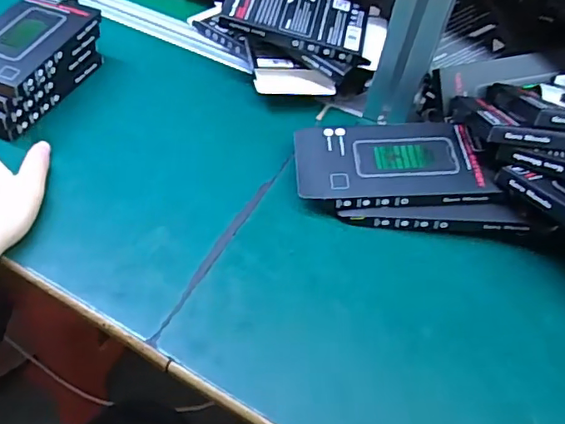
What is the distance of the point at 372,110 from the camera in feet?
1.70

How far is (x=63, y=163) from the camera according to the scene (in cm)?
44.6

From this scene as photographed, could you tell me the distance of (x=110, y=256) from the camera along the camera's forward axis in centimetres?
39.8

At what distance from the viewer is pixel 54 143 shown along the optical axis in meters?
0.46

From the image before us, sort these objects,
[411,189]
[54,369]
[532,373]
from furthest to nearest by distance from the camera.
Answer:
[54,369]
[411,189]
[532,373]

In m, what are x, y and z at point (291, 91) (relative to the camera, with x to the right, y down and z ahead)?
(0.008, -0.113, 0.512)

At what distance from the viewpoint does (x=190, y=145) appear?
1.586 ft

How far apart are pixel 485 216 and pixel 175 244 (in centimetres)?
23.9

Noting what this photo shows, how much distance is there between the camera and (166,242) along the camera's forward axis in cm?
41.1

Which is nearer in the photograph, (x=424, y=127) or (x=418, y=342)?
(x=418, y=342)

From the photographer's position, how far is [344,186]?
0.44 m

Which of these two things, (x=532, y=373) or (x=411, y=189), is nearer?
(x=532, y=373)

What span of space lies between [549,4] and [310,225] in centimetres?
31.5

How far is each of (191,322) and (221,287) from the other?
3.5 centimetres

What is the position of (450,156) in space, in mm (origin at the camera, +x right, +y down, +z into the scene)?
(133, -44, 450)

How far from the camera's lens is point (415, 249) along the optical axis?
0.44 metres

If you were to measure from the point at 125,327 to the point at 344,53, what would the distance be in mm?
306

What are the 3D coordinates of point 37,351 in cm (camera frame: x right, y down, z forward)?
(-40.5, 23.0, 86.5)

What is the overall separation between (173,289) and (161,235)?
5.1 centimetres

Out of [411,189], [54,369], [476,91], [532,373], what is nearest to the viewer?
[532,373]

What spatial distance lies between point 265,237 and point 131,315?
118 millimetres

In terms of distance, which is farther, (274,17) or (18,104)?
(274,17)

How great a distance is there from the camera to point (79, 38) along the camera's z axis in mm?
485
